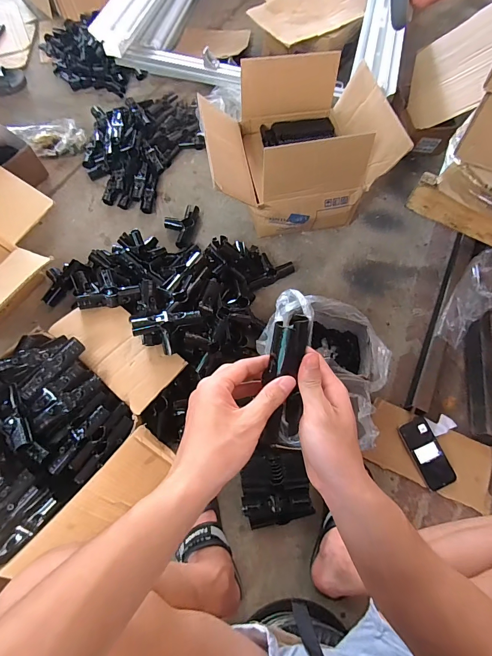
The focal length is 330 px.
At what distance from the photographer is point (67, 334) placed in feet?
2.205

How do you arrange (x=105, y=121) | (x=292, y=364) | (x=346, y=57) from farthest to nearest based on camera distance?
(x=346, y=57) → (x=105, y=121) → (x=292, y=364)

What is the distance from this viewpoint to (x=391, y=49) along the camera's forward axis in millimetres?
988

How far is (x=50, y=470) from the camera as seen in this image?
56.4 cm

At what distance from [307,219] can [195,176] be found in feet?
1.322

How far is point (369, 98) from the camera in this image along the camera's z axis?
2.814 ft

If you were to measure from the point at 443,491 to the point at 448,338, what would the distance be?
34.8 cm

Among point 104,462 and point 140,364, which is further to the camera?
point 140,364

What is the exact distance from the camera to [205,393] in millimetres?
307

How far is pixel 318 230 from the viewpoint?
96.1 cm

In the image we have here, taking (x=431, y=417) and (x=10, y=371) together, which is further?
(x=431, y=417)

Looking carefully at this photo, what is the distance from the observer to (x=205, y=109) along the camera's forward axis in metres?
0.841

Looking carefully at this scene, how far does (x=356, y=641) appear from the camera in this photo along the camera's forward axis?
17.63 inches

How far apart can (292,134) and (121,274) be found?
676mm

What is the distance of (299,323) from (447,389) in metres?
0.655

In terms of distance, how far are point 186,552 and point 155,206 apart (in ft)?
2.848

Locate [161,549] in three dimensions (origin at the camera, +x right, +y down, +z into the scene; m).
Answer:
(-0.064, 0.167, 0.249)

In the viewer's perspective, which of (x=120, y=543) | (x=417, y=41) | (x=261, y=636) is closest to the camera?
(x=120, y=543)

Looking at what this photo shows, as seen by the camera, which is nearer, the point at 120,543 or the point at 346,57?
the point at 120,543

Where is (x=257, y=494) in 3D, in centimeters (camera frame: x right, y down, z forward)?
(2.3, 32.6, 65.0)

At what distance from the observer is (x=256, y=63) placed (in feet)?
2.820

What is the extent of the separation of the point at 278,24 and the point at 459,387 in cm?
131.2

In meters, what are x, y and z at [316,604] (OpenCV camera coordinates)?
(0.133, 0.521, 0.625)
